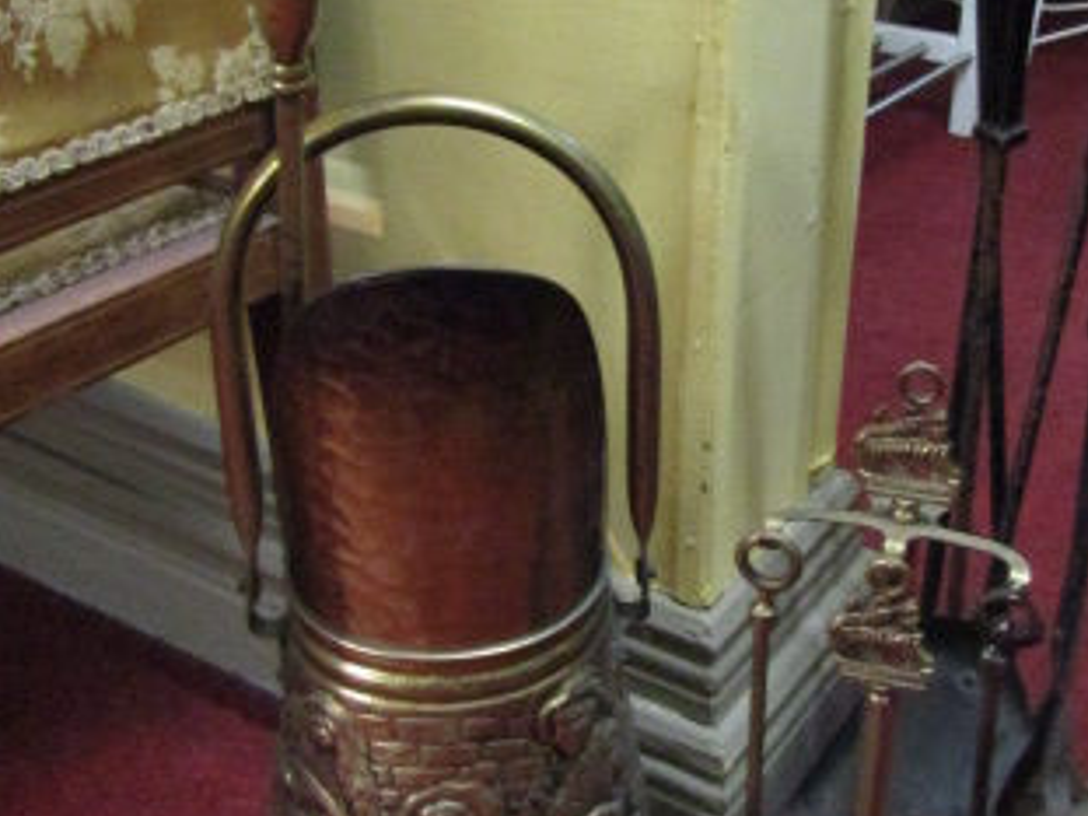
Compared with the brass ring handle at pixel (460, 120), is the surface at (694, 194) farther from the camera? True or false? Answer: true
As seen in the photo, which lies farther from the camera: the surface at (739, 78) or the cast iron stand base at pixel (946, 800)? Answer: cast iron stand base at pixel (946, 800)
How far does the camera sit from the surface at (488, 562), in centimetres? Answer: 86.9
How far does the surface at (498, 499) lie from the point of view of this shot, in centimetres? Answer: 86.6
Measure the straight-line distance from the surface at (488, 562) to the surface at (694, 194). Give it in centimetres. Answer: 22.8
